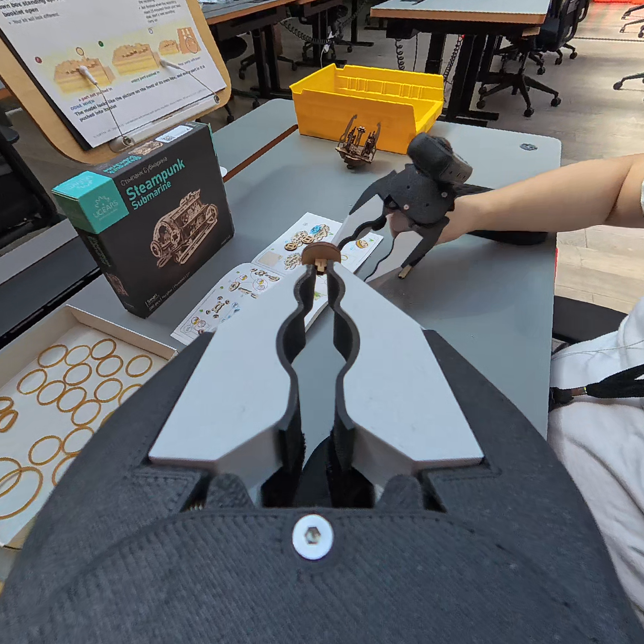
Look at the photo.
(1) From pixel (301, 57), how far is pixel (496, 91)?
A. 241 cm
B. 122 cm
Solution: A.
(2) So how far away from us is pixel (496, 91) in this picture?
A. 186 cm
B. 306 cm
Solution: B.
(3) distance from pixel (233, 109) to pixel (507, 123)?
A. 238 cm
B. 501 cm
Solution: A.
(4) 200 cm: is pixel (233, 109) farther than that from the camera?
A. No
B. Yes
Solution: B.
